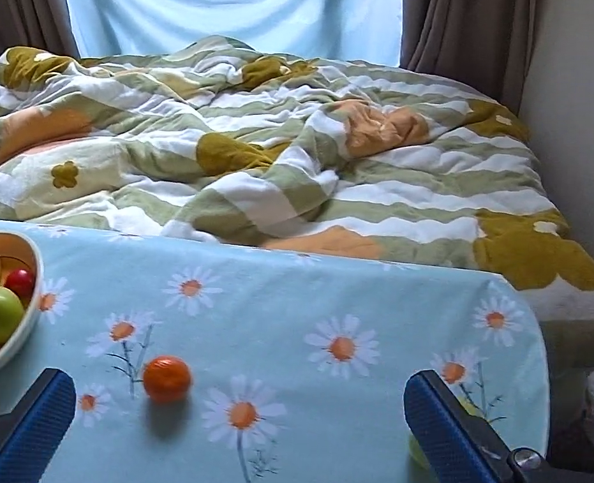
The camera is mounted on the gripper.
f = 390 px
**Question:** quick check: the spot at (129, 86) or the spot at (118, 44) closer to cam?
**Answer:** spot at (129, 86)

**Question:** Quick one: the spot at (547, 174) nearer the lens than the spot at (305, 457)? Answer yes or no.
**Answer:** No

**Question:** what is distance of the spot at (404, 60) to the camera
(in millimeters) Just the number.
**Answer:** 1303

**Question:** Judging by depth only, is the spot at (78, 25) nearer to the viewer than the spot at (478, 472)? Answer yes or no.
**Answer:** No

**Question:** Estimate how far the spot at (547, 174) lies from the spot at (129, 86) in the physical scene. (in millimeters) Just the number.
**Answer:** 1191

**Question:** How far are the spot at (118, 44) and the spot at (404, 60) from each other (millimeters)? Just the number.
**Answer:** 1157

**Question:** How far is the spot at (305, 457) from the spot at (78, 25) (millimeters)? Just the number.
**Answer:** 1743

